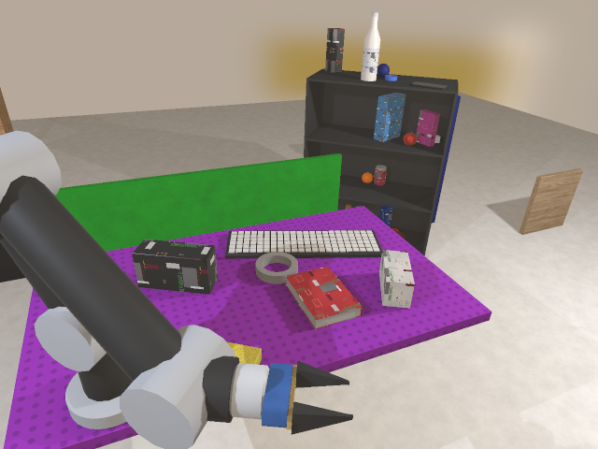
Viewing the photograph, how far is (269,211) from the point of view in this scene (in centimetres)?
155.6

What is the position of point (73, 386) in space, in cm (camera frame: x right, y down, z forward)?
(-38.9, 28.0, 73.6)

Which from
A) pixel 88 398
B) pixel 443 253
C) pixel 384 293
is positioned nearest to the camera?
pixel 88 398

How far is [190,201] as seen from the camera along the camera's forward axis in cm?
141.5

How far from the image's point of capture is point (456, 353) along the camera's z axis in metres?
1.788

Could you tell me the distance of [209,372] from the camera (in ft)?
1.779

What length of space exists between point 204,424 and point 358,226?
0.883 metres

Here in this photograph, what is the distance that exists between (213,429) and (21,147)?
1178mm

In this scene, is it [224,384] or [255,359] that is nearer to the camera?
[224,384]

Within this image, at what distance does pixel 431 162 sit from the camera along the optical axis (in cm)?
243.0

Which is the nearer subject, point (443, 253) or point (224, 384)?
point (224, 384)

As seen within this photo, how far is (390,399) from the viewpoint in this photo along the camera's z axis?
5.166 ft

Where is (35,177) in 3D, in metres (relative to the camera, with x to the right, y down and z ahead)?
(-0.368, -0.066, 0.597)

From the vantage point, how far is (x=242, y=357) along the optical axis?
0.806 meters

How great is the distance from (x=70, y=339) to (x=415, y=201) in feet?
6.510

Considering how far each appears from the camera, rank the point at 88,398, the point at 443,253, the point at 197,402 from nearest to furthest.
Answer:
the point at 197,402
the point at 88,398
the point at 443,253

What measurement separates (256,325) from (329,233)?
0.421 meters

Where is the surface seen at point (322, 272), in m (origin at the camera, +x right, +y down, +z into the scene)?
(0.059, 0.120, 1.064)

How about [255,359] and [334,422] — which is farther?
[255,359]

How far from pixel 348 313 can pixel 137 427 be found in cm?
51.8

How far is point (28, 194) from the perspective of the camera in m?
0.568

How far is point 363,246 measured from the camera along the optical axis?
1.197m

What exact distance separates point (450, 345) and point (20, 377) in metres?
1.576
